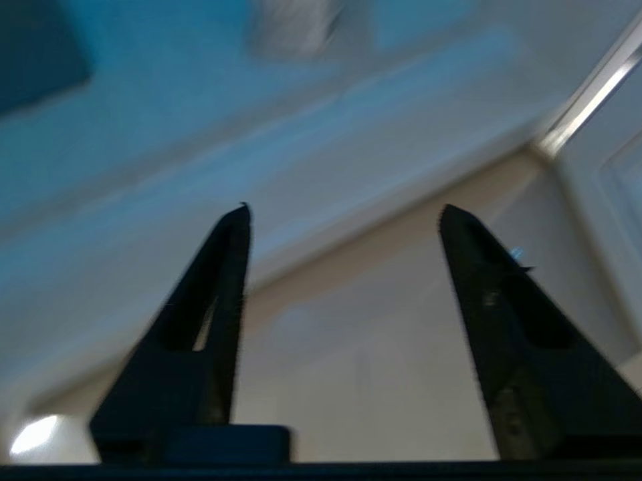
Along the camera's viewing axis, pixel (637, 115) is 195 mm out.
The direct distance between pixel (53, 37) and pixel (257, 111) works out to 103 mm.
In the real scene, pixel (70, 72) and pixel (464, 361) are separated by 264 mm, point to point.
In this image, the depth of pixel (257, 111) is roughly 242 mm.
Seen from the camera, pixel (70, 72) lies at a depth of 226 mm.
Pixel (464, 361) has a depth from the camera of 242 mm.
The segment joining pixel (478, 451) and pixel (460, 378) has a length of 37 mm.
